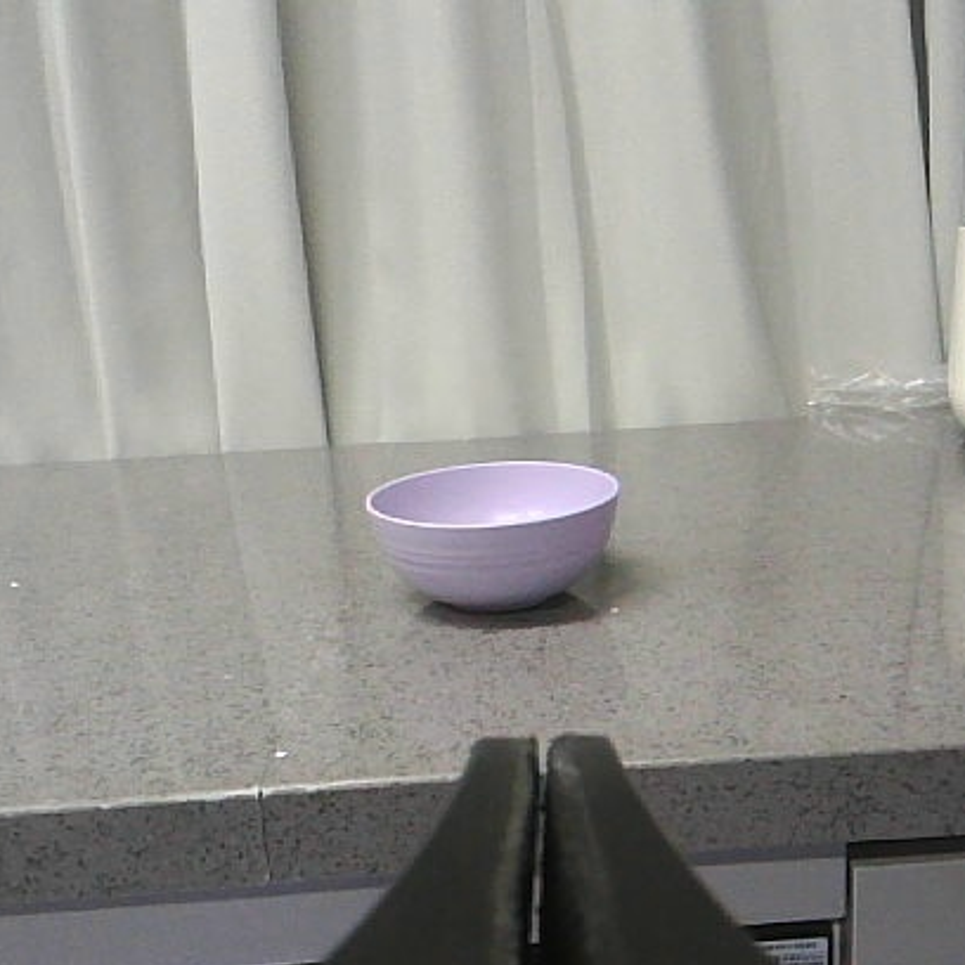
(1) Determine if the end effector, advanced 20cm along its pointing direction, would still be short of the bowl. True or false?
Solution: True.
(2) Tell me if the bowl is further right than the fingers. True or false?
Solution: False.
